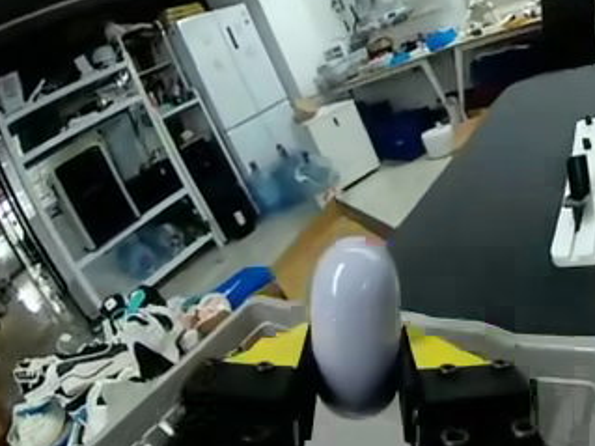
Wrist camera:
Query: Please tell me the depth of the case located at column 355, row 321 as seen from the camera. Use feet.
Result: 0.3 ft.
Query: Is it the spot at column 388, row 129 or the spot at column 144, row 445 that's closer to the camera?
Result: The spot at column 144, row 445.
Query: Depth of the spot at column 459, row 62 from the viewer in feet?
Result: 8.4 ft.
Query: Estimate depth: the spot at column 407, row 334. Use feet.
Result: 0.3 ft.
Query: How far away from the viewer does the spot at column 226, row 83 sit in feet?
Result: 10.7 ft.
Query: How far does the camera sit from the spot at column 536, row 303 in feet?
Result: 0.8 ft.
Query: Depth of the spot at column 146, row 267 from the viewer in feet?
Result: 9.8 ft.
